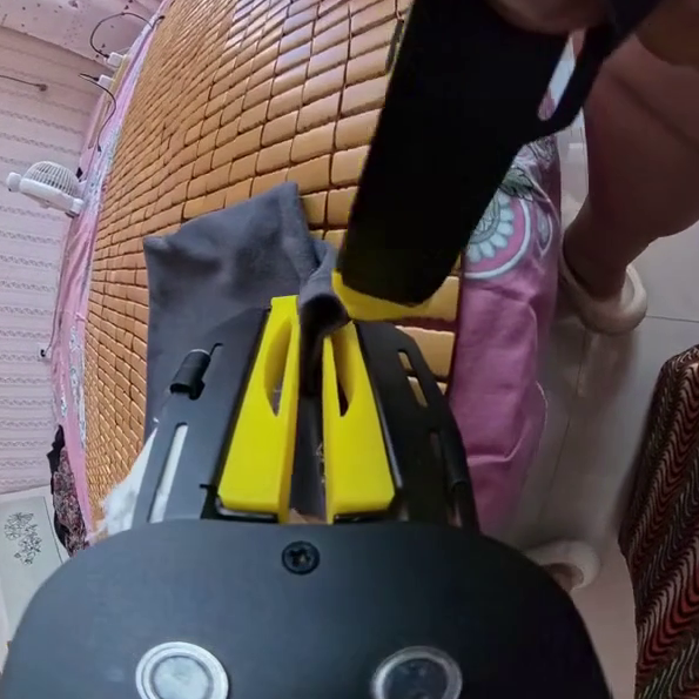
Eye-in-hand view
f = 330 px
From the viewpoint of this photo, pixel [342, 425] is 80 mm away.
From the viewpoint of this photo, pixel [304, 596] is 46 mm away.
From the viewpoint of this photo, pixel [86, 114] is 1322 mm away.
From the viewpoint of this photo, pixel [37, 194] is 972 mm away.
From the viewpoint of this photo, pixel [277, 242] is 219 mm away.
From the viewpoint of this photo, pixel [46, 444] is 1656 mm away.
